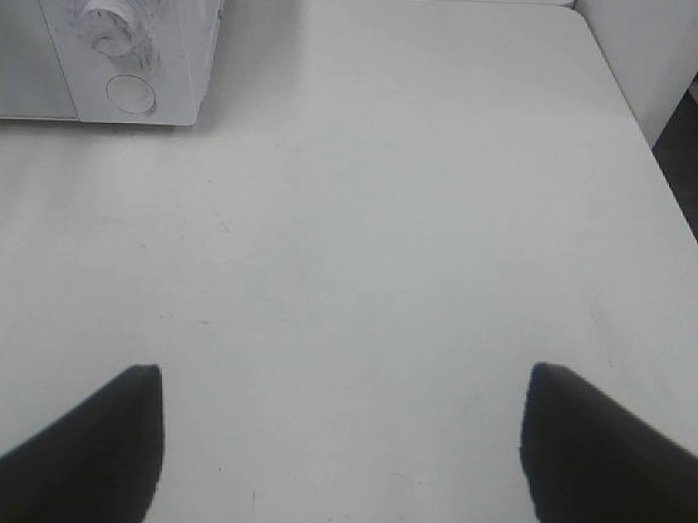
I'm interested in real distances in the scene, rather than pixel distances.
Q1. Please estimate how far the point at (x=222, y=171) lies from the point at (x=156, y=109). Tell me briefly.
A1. ~2.7 inches

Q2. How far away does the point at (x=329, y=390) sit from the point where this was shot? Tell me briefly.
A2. 15.0 inches from the camera.

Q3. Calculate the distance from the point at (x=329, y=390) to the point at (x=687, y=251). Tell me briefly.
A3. Around 11.6 inches, point to point.

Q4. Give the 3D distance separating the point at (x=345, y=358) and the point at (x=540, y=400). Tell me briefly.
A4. It's about 11.3 inches.

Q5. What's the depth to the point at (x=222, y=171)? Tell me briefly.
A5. I'd estimate 19.6 inches.

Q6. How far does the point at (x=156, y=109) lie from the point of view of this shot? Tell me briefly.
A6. It's roughly 19.3 inches from the lens.

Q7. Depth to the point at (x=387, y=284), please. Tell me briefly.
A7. It's about 17.1 inches away.

